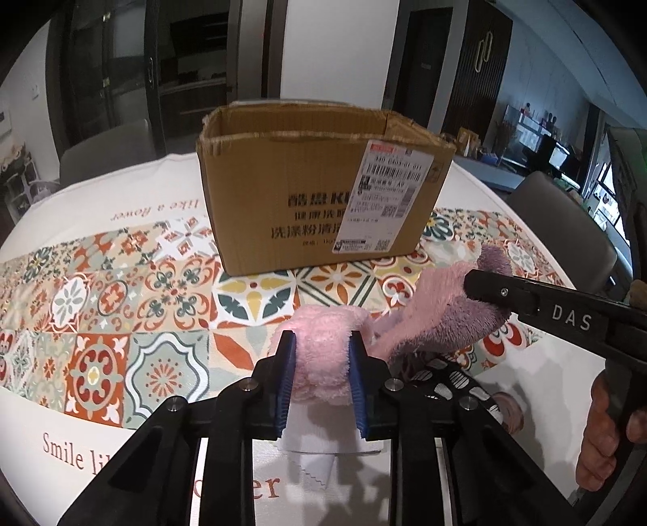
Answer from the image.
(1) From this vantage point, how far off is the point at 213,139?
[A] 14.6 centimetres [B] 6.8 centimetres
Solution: A
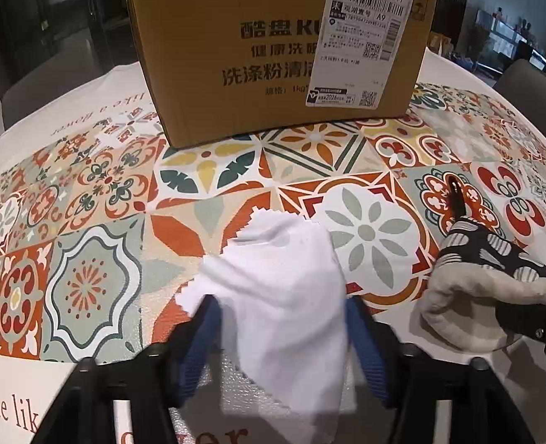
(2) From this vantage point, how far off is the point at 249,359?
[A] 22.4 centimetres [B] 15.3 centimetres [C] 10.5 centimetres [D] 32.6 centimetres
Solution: C
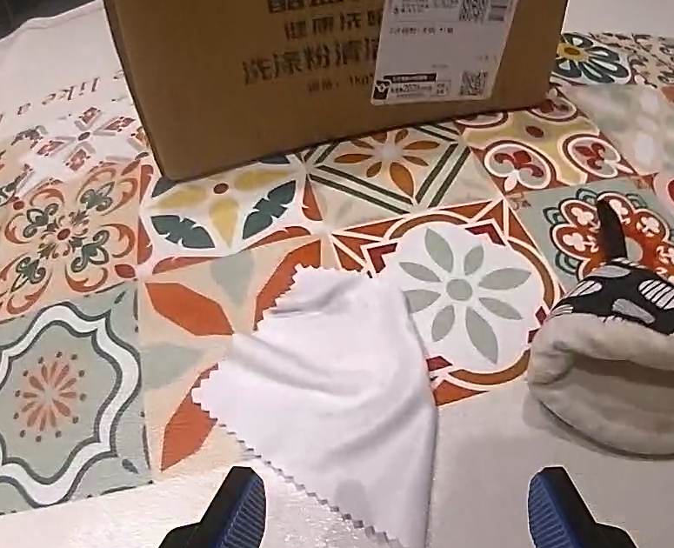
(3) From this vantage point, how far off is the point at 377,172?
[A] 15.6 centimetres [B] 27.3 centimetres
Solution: B
